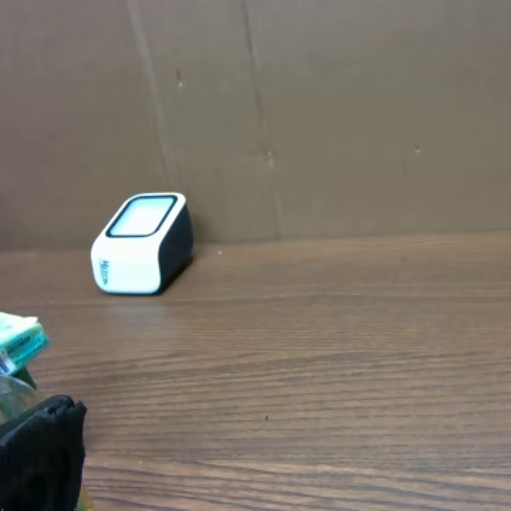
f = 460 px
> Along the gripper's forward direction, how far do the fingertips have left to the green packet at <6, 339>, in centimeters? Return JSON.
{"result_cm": 16.1}
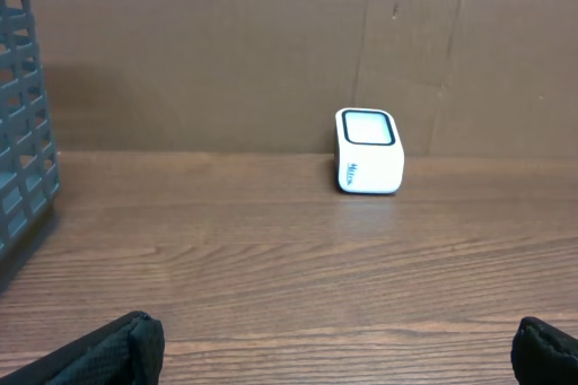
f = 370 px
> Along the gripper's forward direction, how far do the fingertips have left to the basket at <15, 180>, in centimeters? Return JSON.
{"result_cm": 21.6}
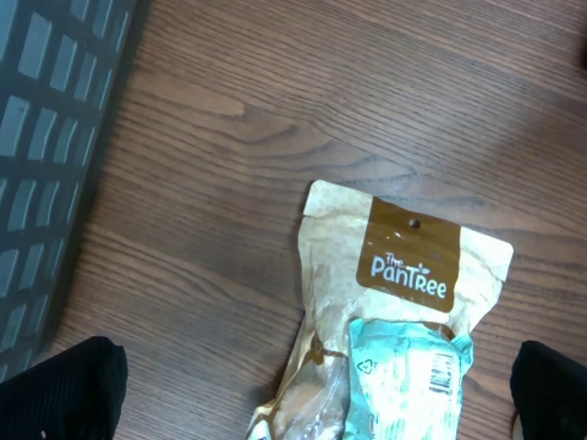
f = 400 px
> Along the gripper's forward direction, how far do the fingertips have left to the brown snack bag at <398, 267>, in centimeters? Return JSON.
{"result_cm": 14.8}
